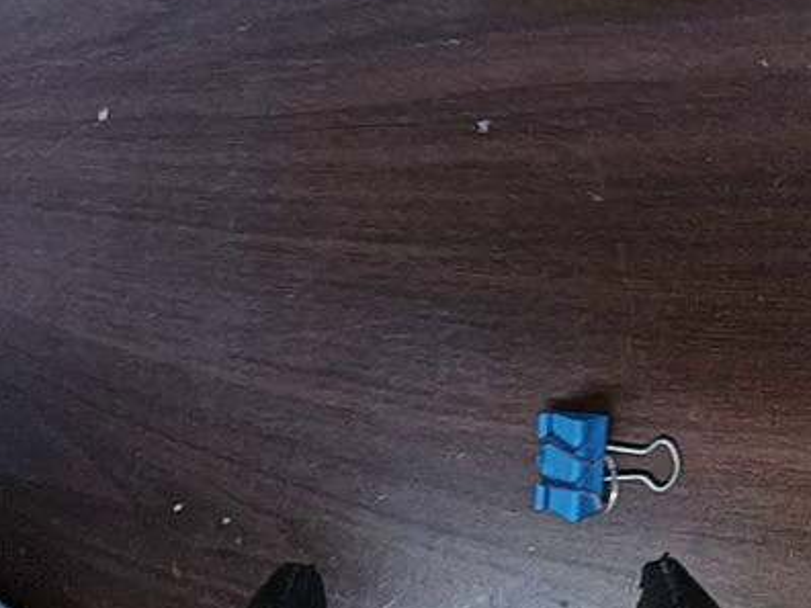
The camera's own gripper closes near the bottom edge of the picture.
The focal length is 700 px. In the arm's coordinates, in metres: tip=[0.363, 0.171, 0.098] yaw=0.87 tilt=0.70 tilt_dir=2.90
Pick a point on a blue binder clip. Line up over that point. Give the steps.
Blue binder clip: at (582, 480)
Going straight down, the gripper lands at: (583, 502)
Error right in the picture ≈ 0.000 m
Error up in the picture ≈ 0.005 m
Picture right, in the arm's axes = (cos(yaw), sin(yaw)) = (cos(0.87), sin(0.87)) = (0.645, 0.764)
Picture up, in the arm's axes = (-sin(yaw), cos(yaw)) = (-0.764, 0.645)
Move = error right × picture right + error up × picture up = 0.000 × (0.645, 0.764) + 0.005 × (-0.764, 0.645) = (-0.004, 0.003) m
Goal = tip + move = (0.363, 0.171) + (-0.004, 0.003) = (0.359, 0.174) m
Distance to move = √((-0.004)² + 0.003²) = 0.005 m
Lined up to begin with (within 0.02 m)? 0.005 < 0.02, so yes
